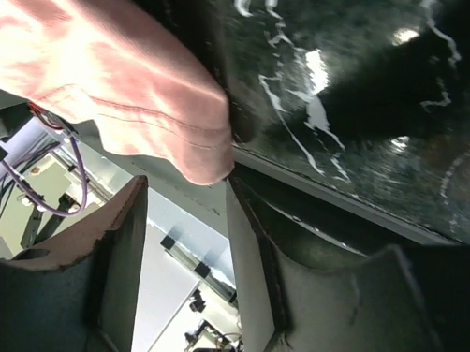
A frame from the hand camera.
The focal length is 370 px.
range to the pink cloth at <14, 14> from gripper tips: 8.6 centimeters
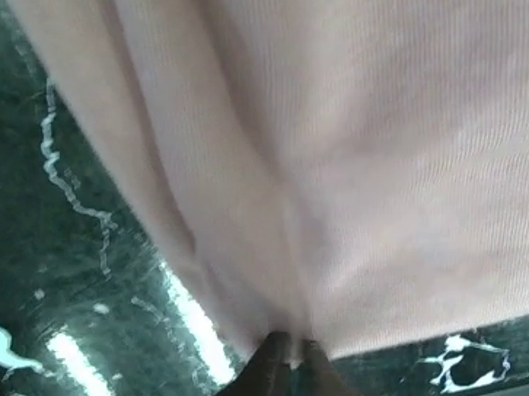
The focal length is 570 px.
range to the cloth at <381, 136> from gripper tips: 6.7 centimeters
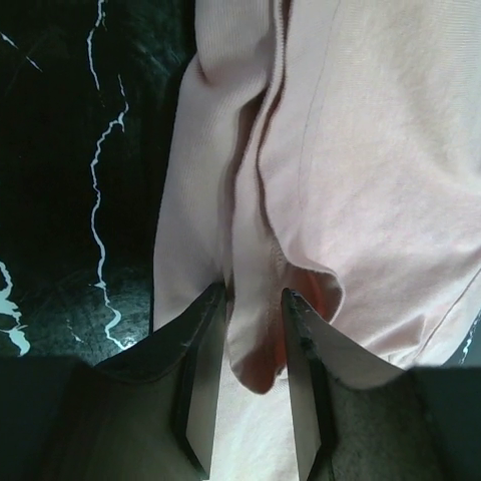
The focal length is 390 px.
range to the cloth at <363, 144> from gripper tips: 6.8 centimeters
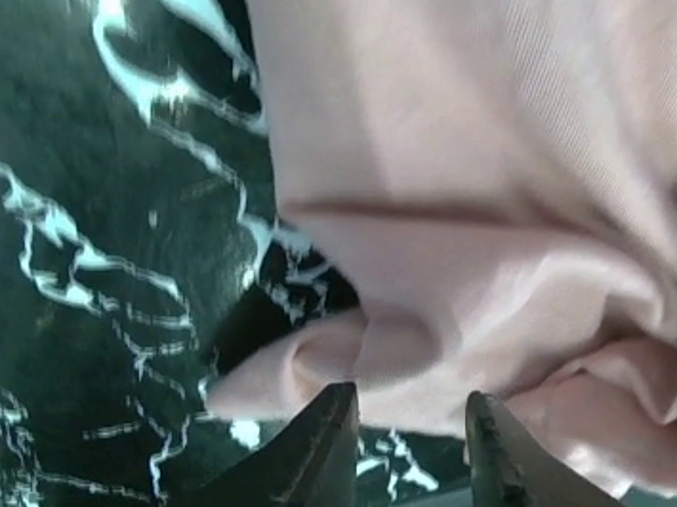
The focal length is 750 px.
range to the pink cloth at <634, 115> from gripper tips: 7.5 centimeters
